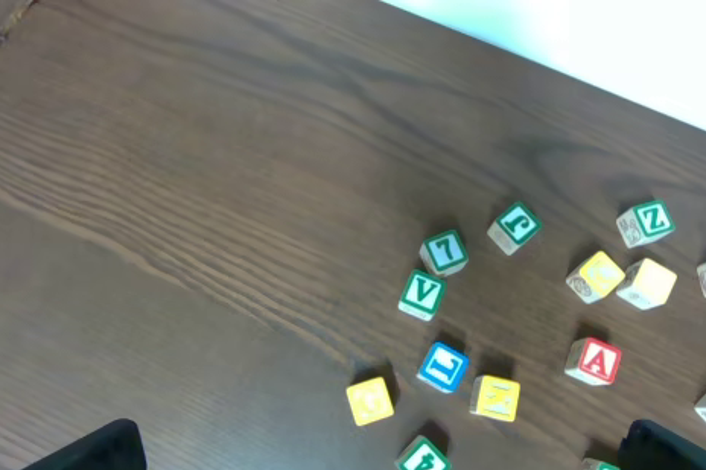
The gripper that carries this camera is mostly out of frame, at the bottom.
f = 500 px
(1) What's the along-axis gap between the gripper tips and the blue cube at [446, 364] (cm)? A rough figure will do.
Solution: About 25 centimeters along the axis.
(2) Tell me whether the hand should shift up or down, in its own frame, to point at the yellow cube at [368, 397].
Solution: In the gripper's frame, the vertical direction toward the yellow cube at [368, 397] is down.
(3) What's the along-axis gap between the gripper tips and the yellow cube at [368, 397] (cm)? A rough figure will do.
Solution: About 23 centimeters along the axis.
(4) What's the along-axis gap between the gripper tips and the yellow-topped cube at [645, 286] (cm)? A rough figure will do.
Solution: About 29 centimeters along the axis.
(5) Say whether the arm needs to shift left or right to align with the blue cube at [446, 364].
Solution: Right, that's it.
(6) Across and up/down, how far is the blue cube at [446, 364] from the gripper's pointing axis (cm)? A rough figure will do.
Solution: The alignment correction needed for the blue cube at [446, 364] in the tool frame is 5 centimeters right and 16 centimeters down.
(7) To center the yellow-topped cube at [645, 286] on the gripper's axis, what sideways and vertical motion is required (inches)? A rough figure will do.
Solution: Move the gripper 9 inches right and 5 inches down.
